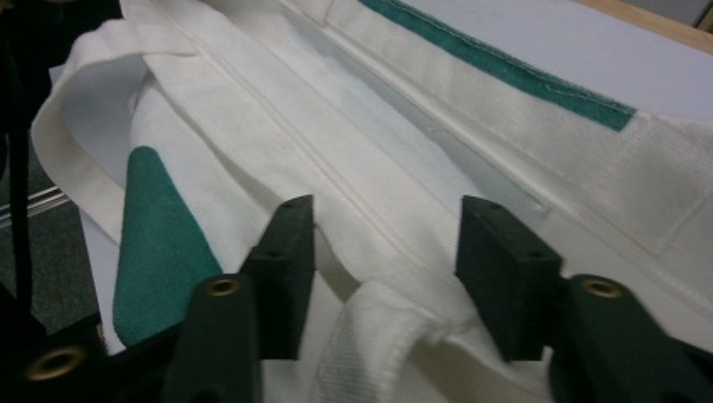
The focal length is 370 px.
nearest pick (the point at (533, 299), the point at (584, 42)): The point at (533, 299).
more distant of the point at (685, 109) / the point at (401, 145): The point at (685, 109).
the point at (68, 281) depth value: 93 cm.
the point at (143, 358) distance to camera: 6 cm.
